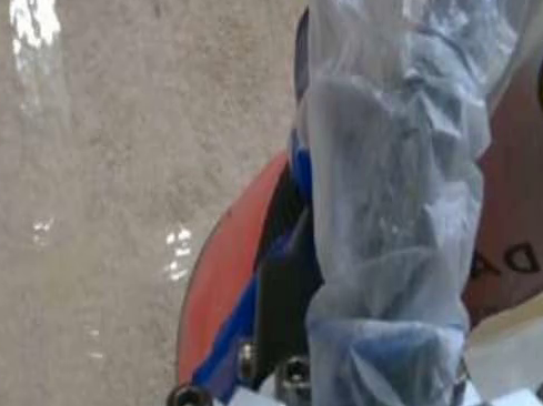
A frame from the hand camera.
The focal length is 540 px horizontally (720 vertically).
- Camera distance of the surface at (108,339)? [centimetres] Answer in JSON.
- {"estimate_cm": 44.9}
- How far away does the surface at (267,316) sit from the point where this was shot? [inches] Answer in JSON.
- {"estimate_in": 4.7}
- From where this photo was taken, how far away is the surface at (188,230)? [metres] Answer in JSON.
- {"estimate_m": 0.510}
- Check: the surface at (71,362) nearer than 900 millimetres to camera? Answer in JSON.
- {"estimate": true}
